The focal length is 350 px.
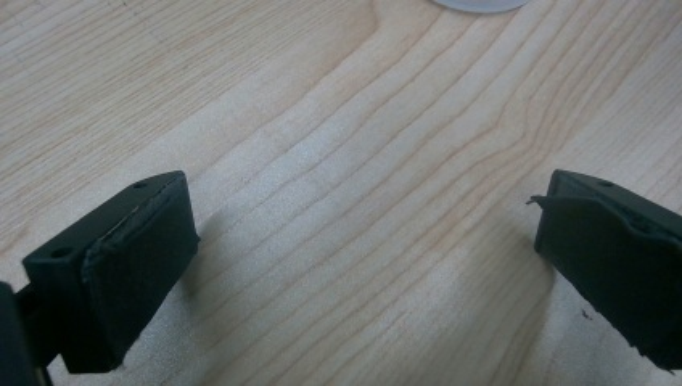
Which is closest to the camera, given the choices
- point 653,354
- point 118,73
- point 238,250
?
point 653,354

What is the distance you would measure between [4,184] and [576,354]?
0.168 metres

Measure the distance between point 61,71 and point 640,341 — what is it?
0.573 feet

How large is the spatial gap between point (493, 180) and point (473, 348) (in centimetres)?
4.8

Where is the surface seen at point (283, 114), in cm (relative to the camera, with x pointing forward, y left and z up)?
(11.3, 1.9, 2.5)

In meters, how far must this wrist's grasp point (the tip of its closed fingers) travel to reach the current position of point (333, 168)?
0.016

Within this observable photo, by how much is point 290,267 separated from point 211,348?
0.091ft

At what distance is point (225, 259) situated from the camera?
9.6cm

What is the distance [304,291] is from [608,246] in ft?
0.226

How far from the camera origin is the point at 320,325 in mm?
90

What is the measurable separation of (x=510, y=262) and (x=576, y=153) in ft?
0.143

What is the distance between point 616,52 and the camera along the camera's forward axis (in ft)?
0.404

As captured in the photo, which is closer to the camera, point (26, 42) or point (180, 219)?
point (180, 219)

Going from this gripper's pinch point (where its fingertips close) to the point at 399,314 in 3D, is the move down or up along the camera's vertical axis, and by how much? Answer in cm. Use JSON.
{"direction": "down", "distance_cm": 3.0}

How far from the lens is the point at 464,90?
0.383ft

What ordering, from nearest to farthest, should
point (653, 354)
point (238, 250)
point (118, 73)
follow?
point (653, 354) < point (238, 250) < point (118, 73)

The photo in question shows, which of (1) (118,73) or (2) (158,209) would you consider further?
(1) (118,73)

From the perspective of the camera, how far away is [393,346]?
0.088 m

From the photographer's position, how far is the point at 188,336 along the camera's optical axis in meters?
0.089

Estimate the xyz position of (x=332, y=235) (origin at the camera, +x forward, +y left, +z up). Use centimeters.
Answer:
(9.9, 0.3, -1.2)

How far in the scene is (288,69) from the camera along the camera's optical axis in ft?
0.392

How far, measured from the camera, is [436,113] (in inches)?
4.47

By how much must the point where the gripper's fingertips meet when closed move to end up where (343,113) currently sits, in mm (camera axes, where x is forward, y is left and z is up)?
(2, 9, 28)

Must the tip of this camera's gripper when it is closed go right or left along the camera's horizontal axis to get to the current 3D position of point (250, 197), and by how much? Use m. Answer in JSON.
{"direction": "left", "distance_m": 0.037}

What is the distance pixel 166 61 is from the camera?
120 millimetres

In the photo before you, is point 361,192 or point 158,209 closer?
point 158,209

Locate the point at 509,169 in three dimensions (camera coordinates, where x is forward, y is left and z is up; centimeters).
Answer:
(10.7, -5.1, 0.7)
